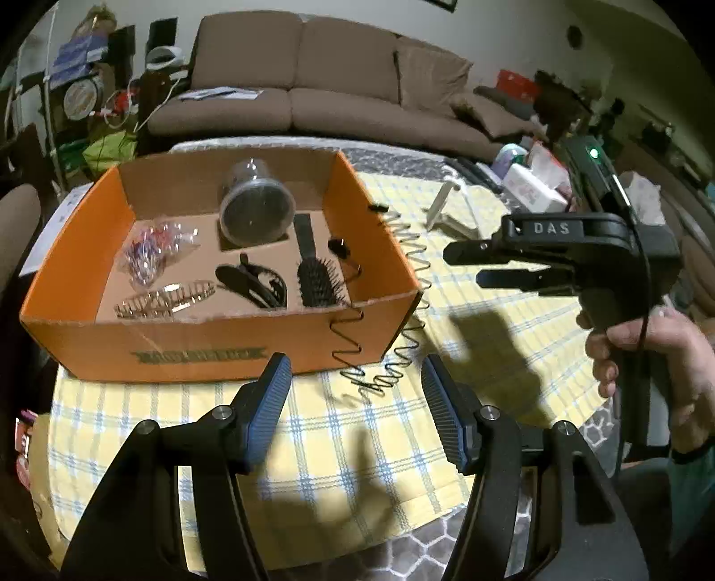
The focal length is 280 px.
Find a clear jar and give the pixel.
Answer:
(257, 210)

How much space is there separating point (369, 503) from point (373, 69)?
71.96 inches

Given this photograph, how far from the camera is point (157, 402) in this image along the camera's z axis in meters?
0.163

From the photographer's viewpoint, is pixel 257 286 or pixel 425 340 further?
pixel 425 340

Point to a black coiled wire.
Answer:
(428, 284)

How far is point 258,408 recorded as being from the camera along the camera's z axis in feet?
0.271

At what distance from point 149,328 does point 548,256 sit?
244 millimetres

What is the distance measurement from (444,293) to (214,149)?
329 millimetres

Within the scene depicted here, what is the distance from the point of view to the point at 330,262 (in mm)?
305

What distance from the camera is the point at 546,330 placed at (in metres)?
0.316

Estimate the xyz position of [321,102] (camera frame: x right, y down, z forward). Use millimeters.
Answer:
(-150, -807, 1001)

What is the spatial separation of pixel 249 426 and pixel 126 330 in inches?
4.19

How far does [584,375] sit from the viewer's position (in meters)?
0.271

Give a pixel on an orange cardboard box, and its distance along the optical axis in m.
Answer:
[210, 349], 0.150 m

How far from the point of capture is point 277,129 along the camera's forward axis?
921 millimetres

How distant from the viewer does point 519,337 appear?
296mm

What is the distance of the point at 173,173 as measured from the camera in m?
0.266

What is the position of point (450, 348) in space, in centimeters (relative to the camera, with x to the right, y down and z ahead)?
(9.6, 6.2, 26.3)

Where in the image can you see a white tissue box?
(532, 186)

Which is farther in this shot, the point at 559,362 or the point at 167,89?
the point at 167,89

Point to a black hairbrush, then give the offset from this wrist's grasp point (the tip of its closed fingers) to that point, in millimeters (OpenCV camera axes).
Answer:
(315,277), offset (-39, -45, 143)

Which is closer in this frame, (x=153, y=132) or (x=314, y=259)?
(x=314, y=259)

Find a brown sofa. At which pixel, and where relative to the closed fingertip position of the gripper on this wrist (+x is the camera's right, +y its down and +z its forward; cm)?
(313, 90), offset (-22.0, -107.2, 103.6)
